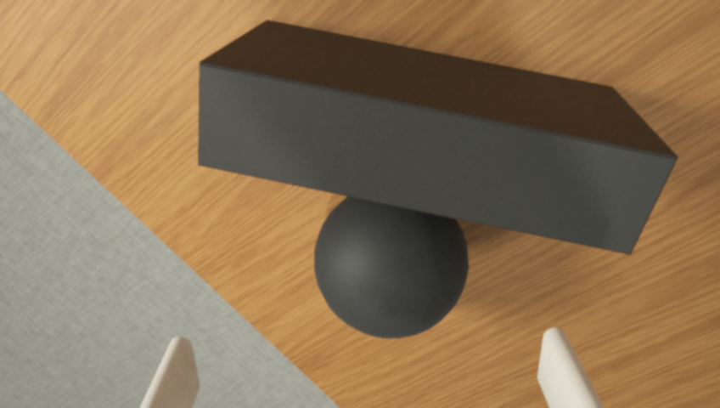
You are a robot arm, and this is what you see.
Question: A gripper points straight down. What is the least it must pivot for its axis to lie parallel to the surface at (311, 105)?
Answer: approximately 90°

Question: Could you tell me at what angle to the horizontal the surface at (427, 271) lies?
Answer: approximately 37°

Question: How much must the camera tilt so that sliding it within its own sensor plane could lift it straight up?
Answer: approximately 61°

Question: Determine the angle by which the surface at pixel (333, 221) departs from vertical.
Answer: approximately 12°

